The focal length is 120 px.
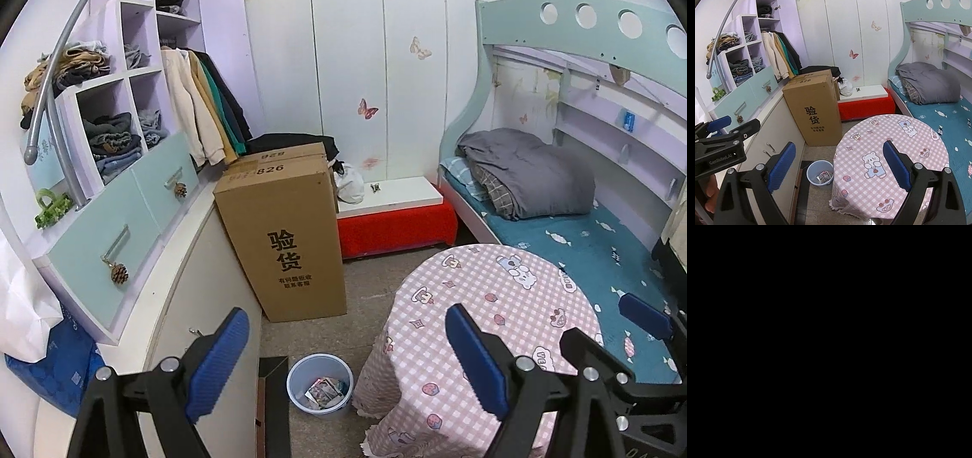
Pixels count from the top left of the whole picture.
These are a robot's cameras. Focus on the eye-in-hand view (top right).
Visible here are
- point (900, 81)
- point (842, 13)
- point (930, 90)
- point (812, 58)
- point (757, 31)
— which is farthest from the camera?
point (812, 58)

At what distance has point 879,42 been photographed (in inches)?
50.23

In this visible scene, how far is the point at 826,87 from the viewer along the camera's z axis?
95.8 centimetres

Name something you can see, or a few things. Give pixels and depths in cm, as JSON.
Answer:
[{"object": "tablecloth", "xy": [874, 145], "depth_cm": 51.3}]

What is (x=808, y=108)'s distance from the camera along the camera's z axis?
1.099 m

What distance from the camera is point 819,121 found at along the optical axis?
119.8cm

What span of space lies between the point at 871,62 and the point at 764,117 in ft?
4.709

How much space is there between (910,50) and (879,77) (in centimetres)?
65.6

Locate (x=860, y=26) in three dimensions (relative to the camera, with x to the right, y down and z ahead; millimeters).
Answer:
(326, -1088, 1169)

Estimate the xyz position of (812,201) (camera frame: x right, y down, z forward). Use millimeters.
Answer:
(-216, 854, 886)

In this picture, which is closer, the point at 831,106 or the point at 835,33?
the point at 831,106

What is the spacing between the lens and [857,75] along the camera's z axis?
62.54 inches

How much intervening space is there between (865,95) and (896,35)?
970 millimetres

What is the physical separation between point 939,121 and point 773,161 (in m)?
1.287

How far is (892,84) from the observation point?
1494mm

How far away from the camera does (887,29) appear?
1141mm

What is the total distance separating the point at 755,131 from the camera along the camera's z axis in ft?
0.408

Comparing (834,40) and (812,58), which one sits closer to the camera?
(834,40)
